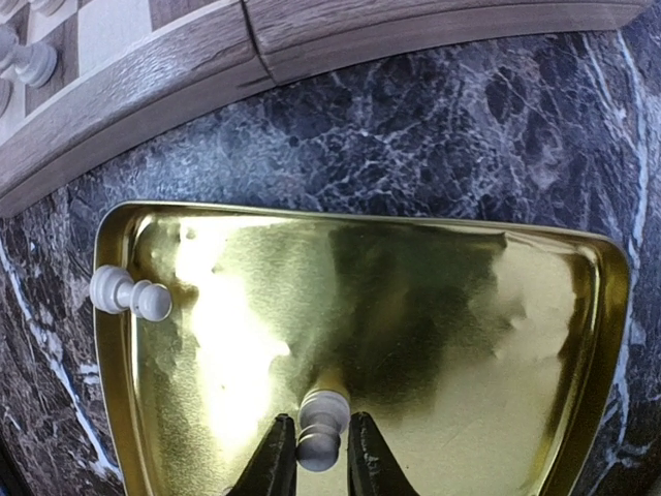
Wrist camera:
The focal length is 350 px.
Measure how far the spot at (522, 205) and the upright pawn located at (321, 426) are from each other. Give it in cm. 8.8
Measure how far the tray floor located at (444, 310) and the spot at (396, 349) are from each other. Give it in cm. 1.9
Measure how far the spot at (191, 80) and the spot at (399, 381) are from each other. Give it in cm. 10.7
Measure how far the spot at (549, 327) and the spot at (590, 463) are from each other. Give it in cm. 7.7
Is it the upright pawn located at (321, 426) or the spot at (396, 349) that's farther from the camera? spot at (396, 349)
